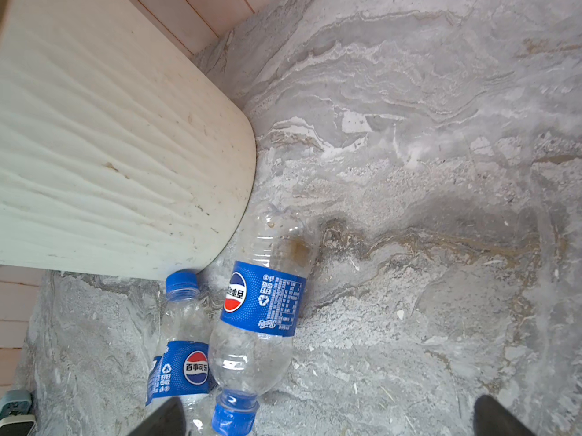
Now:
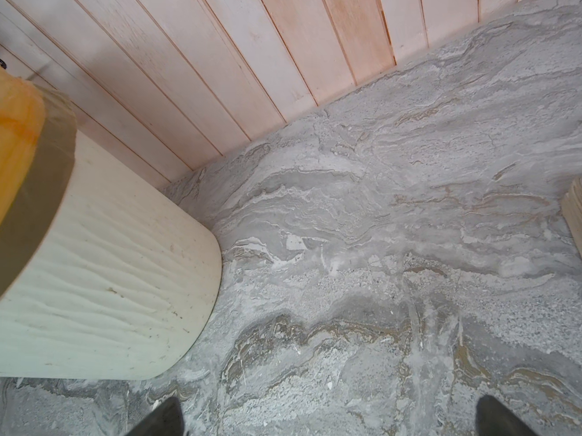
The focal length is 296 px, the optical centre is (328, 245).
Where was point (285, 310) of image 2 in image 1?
[338, 212]
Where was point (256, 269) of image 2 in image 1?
[301, 159]
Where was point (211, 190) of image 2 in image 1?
[241, 58]
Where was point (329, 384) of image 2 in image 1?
[399, 313]
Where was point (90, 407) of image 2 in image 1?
[124, 303]
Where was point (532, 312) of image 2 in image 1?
out of view
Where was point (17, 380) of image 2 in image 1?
[60, 270]
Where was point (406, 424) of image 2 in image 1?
[518, 381]
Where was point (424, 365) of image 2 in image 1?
[559, 303]
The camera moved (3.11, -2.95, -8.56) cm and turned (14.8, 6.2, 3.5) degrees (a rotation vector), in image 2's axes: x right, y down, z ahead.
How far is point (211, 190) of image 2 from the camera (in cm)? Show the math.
In image 1: (241, 58)
Lens distortion: small, but non-square pixels can throw off triangulation
Depth ≈ 50.4 cm
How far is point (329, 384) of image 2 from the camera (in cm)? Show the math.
In image 1: (399, 313)
Lens distortion: small, but non-square pixels can throw off triangulation
Depth ≈ 27.7 cm
